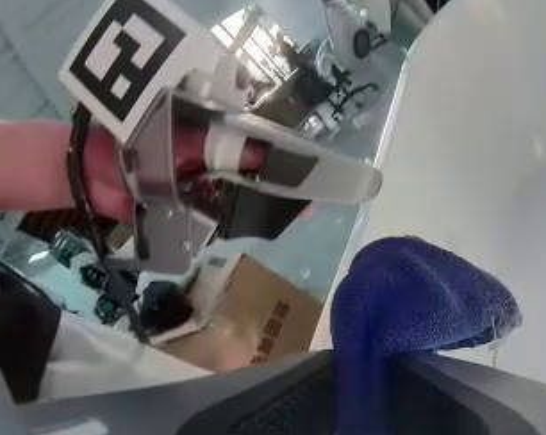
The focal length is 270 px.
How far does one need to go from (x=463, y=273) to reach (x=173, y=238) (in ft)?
0.524

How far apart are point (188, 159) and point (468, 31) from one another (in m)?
0.818

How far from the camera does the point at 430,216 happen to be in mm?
480

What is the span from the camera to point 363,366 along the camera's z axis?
0.091 metres

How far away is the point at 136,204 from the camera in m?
0.172

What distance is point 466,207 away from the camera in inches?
21.03

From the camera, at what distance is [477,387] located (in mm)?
49

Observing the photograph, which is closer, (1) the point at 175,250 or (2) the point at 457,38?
(1) the point at 175,250

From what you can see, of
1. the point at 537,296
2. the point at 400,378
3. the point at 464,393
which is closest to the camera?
the point at 464,393

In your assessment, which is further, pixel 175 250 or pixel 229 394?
pixel 175 250

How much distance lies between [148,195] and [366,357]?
12.7cm

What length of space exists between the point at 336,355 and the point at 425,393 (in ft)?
0.126

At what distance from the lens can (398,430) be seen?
79mm

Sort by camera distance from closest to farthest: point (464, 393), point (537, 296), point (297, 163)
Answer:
point (464, 393) < point (297, 163) < point (537, 296)

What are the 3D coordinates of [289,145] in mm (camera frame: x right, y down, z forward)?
(8, -37, 138)

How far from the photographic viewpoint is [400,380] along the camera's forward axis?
7.8cm

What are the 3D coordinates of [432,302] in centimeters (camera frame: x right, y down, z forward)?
(5.9, 3.3, 8.7)

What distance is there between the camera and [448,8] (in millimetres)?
554

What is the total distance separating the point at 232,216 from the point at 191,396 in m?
0.144

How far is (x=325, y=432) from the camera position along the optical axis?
0.091m

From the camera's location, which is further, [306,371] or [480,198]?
[480,198]

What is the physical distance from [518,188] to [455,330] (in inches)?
31.91

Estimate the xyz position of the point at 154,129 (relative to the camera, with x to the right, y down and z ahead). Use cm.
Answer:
(-5.7, -4.0, 12.7)
